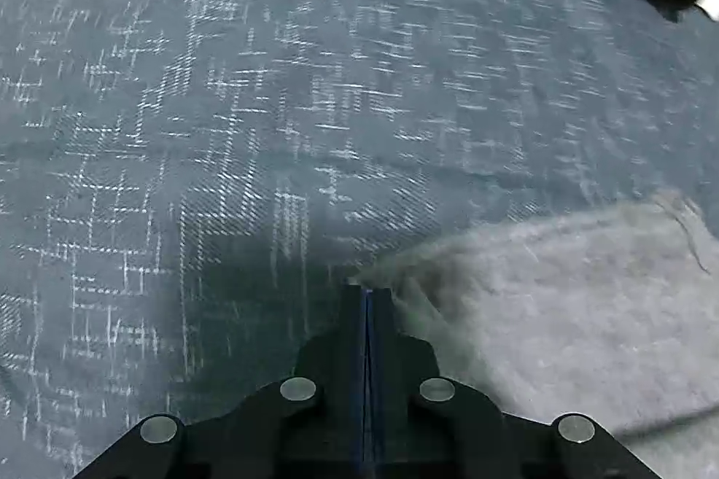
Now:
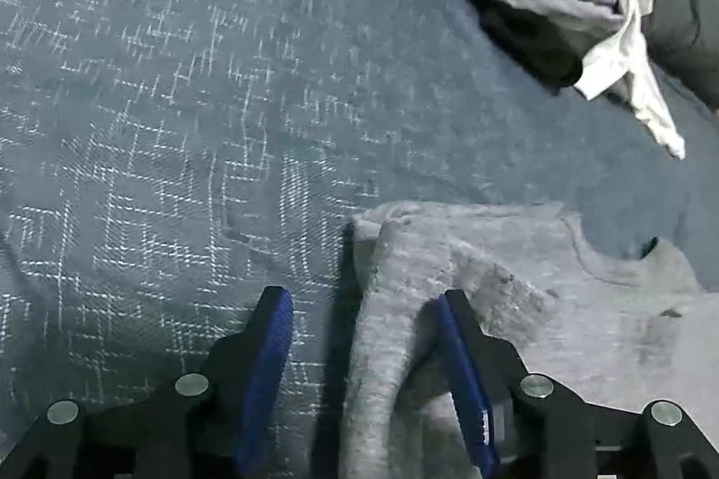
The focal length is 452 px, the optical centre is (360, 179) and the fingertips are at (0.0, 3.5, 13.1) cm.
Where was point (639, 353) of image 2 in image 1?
out of view
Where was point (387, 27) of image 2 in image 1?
out of view
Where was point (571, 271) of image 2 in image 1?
[686, 281]
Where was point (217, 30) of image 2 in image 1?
[195, 29]
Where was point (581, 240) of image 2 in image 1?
[700, 235]
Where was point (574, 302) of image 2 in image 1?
[690, 321]
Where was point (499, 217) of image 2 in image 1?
[583, 231]
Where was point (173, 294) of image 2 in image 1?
[141, 387]
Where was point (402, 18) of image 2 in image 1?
out of view
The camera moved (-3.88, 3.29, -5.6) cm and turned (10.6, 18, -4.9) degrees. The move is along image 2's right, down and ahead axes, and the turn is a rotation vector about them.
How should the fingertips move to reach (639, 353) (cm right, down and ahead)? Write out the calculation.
In image 1: out of view, so can't triangulate
Estimated depth ≈ 21.8 cm
Right of the camera ≈ 16.8 cm
Down from the camera ≈ 10.5 cm
Offset = (right, down, depth) - fingertips = (16.8, 10.5, 21.8) - (0.0, 3.5, 13.1) = (16.8, 7.0, 8.7) cm
Between the fingers? no
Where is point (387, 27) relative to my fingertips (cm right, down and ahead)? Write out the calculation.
In image 1: out of view, so can't triangulate
Estimated depth ≈ 28.0 cm
Right of the camera ≈ 1.8 cm
Down from the camera ≈ -9.8 cm
Offset = (right, down, depth) - fingertips = (1.8, -9.8, 28.0) - (0.0, 3.5, 13.1) = (1.8, -13.3, 14.9) cm
Between the fingers? no
